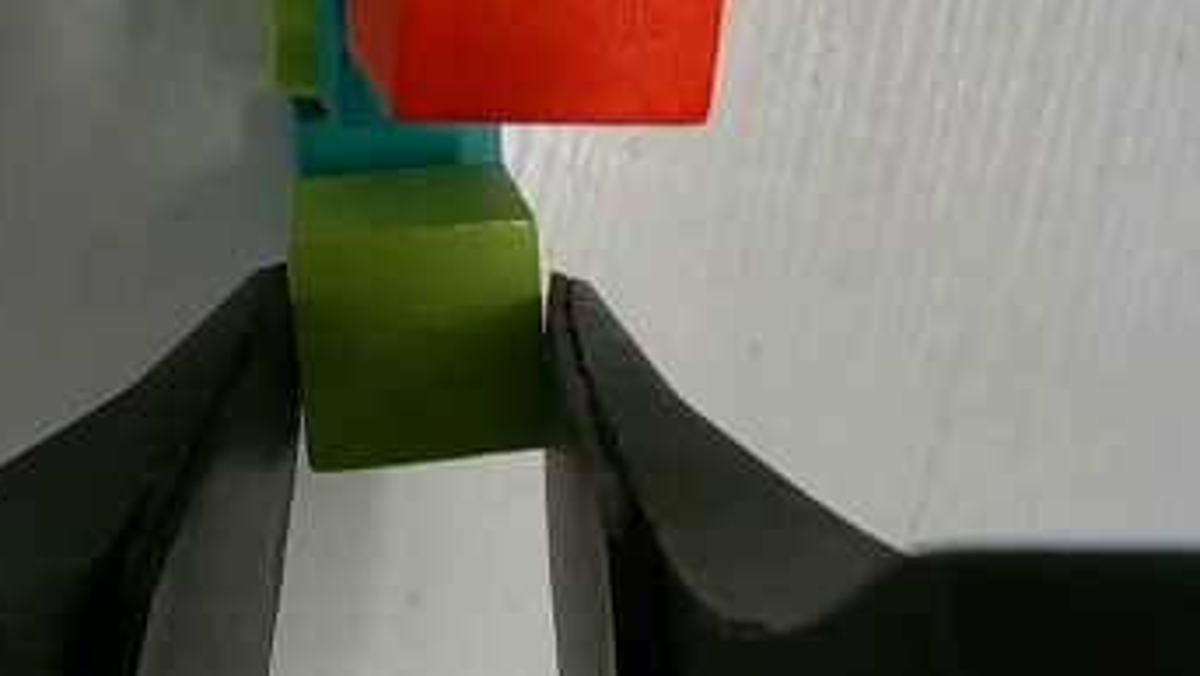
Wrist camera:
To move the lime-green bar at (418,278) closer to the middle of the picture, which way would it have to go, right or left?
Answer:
right
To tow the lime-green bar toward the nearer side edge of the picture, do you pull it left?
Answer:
yes
